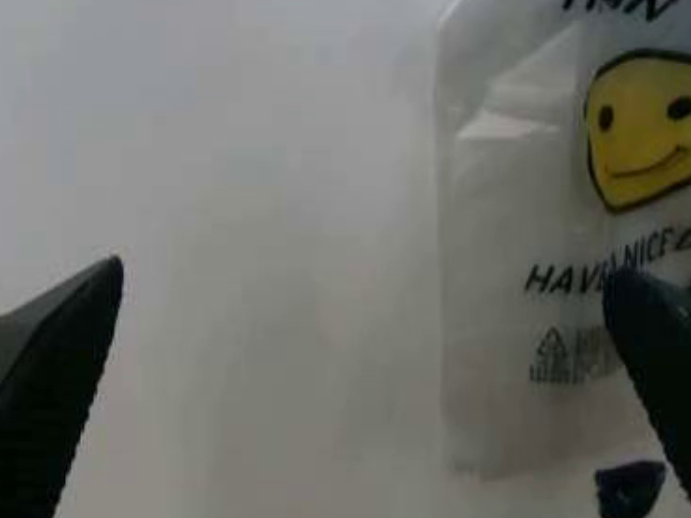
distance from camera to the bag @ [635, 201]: 46cm
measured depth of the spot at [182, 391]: 42cm
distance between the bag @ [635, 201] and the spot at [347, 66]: 22cm
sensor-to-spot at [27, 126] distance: 37cm
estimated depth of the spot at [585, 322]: 46cm
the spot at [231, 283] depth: 42cm
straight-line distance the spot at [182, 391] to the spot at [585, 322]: 30cm
